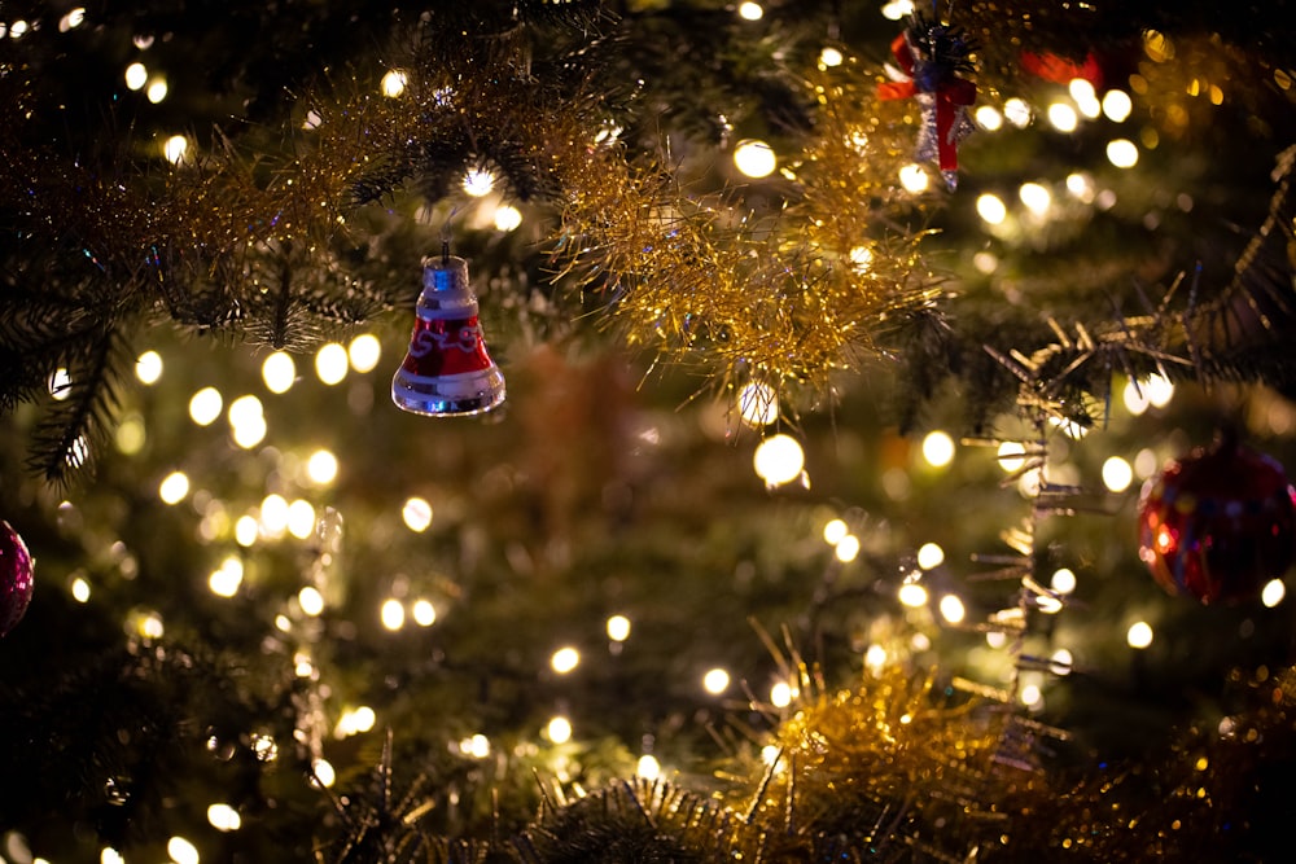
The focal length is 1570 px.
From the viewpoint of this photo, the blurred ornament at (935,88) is 65.6 cm away.
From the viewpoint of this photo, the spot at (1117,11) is 63.1 cm away.
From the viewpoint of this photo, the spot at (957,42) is 65.9 cm away.
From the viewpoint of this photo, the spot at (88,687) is 75.8 cm away.
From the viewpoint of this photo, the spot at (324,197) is 64.2 cm away.
